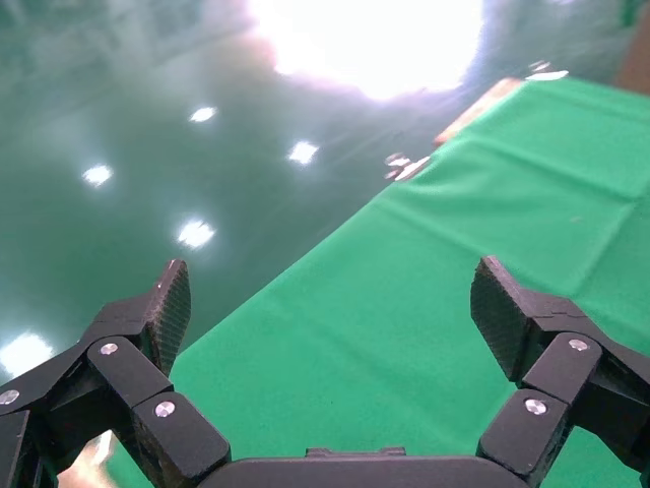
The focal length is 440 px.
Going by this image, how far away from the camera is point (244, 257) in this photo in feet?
2.109

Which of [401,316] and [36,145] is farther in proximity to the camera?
[36,145]

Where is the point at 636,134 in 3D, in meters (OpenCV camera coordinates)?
(0.588, -0.207, 0.864)

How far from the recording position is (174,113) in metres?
0.882

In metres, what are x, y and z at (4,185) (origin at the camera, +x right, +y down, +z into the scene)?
(-0.549, -0.100, 0.723)

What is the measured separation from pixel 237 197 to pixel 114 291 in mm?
243

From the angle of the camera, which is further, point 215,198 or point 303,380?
point 215,198

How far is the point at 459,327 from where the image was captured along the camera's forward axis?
57.1 cm

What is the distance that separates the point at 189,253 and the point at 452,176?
1.491 ft

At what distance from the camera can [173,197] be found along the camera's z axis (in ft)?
2.363

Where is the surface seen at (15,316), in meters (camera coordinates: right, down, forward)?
(-0.411, 0.096, 0.560)

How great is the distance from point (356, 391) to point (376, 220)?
0.913 feet

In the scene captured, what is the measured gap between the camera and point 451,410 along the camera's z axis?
0.500 metres

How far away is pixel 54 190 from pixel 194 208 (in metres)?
0.249

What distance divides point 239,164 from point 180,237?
190 millimetres

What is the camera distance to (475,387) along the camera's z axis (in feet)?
1.702

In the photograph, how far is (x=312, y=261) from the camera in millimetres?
635

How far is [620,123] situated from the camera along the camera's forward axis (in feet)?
2.911

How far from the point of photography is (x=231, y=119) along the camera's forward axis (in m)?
0.875

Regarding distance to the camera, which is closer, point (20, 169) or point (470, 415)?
point (470, 415)

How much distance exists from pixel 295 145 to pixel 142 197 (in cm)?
28.9
